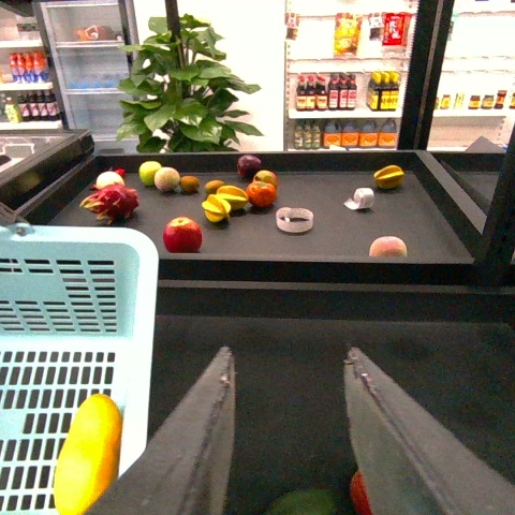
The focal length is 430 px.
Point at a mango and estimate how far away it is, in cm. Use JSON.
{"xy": [388, 177], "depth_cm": 131.8}
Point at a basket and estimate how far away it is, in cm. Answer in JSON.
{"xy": [26, 321], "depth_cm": 48.9}
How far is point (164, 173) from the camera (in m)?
1.385
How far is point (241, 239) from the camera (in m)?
1.109
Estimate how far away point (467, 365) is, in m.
0.696
